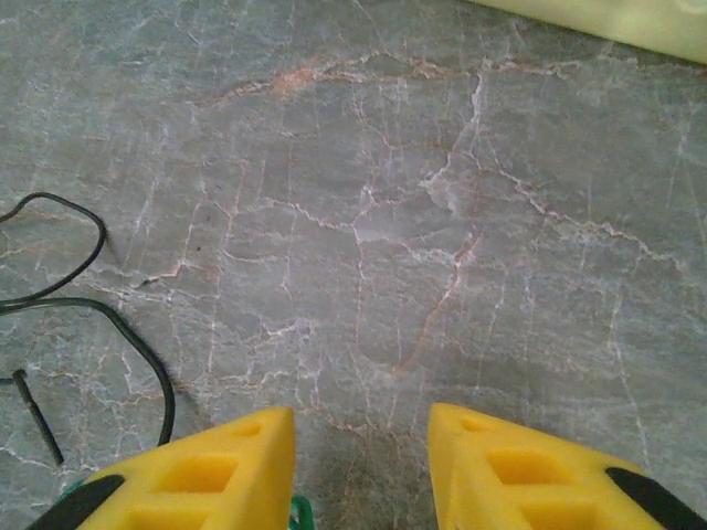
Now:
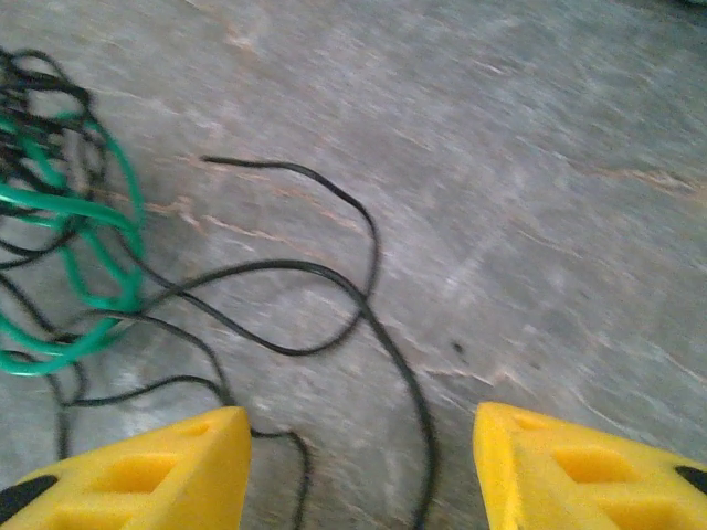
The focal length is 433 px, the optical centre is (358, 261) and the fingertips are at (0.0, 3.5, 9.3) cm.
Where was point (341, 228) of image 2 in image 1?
[62, 221]
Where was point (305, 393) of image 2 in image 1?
[62, 345]
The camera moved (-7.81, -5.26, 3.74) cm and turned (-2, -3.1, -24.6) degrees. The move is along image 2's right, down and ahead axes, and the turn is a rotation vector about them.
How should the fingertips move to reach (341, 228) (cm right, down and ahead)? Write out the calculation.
In image 1: (62, 221)
Lens distortion: small
Corrected for the turn = (62, 221) rotated by (2, 3.1, 24.6) degrees = (137, 96)
Disparity in x = 137 - 341 = -204 px
Pixels from centre = 137 - 358 = -221 px
Depth = (focal length * move right - pixels from centre * move ahead) / disparity = (433 * (-7.81) - (-221) * 3.74) / (-204) = (-3381.73 - (-826.54)) / (-204) = -2555.19 / (-204) = 12.5 cm
Right of the camera = (x - centre x) * depth / focal length = (341 - 358) * 12.5 / 433 = -0.5 cm
Down from the camera = (y - centre y) * depth / focal length = (228 - 261) * 12.5 / 433 = -1.0 cm
From the fingertips = (right, down, depth) - fingertips = (-0.5, -1.0, 12.5) - (0.0, 3.5, 9.3) = (-0.5, -4.5, 3.2) cm
Between the fingers? no
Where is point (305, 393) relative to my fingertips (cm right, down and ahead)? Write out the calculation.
In image 1: (62, 345)
Lens distortion: small
Corrected for the turn = (62, 345) rotated by (2, 3.1, 24.6) degrees = (90, 206)
Disparity in x = 90 - 305 = -215 px
Pixels from centre = 90 - 358 = -268 px
Depth = (focal length * move right - pixels from centre * move ahead) / disparity = (433 * (-7.81) - (-268) * 3.74) / (-215) = (-3381.73 - (-1002.32)) / (-215) = -2379.41 / (-215) = 11.1 cm
Right of the camera = (x - centre x) * depth / focal length = (305 - 358) * 11.1 / 433 = -1.4 cm
Down from the camera = (y - centre y) * depth / focal length = (393 - 261) * 11.1 / 433 = 3.4 cm
From the fingertips = (right, down, depth) - fingertips = (-1.4, 3.4, 11.1) - (0.0, 3.5, 9.3) = (-1.4, -0.1, 1.8) cm
Between the fingers? no
